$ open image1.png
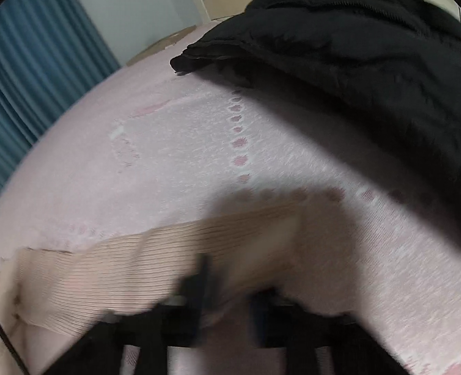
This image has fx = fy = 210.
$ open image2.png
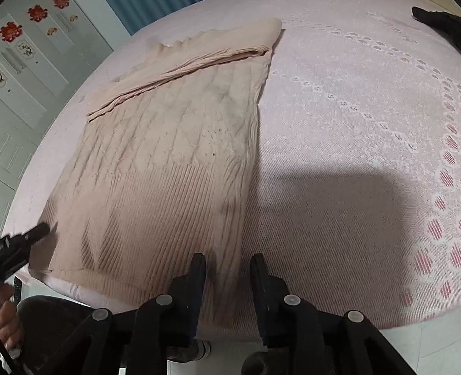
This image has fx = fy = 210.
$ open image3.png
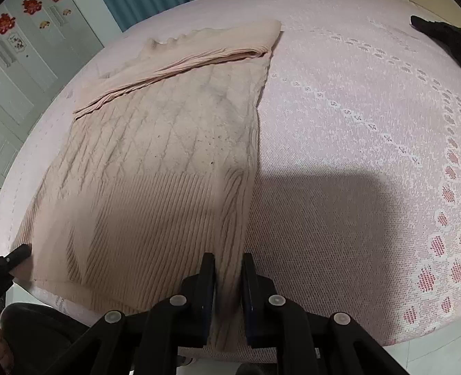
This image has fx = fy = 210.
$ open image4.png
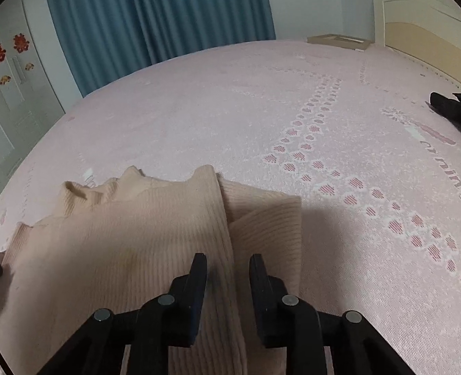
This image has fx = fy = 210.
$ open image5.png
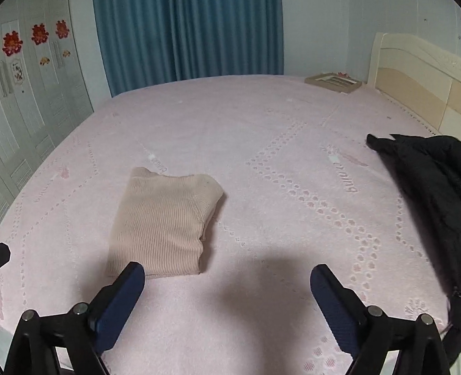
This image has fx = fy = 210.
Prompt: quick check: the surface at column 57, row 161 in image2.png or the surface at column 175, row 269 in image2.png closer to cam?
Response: The surface at column 175, row 269 in image2.png.

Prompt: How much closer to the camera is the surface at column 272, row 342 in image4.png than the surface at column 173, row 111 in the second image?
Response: 0.174 m.

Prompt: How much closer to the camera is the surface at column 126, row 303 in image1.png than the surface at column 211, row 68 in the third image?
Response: 0.123 m.

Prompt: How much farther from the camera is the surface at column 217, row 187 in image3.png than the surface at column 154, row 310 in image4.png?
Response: 0.082 m.

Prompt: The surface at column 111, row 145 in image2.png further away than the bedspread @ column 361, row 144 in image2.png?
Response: Yes.

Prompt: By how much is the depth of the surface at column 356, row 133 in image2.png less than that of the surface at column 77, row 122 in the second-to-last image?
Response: 0.452 m.

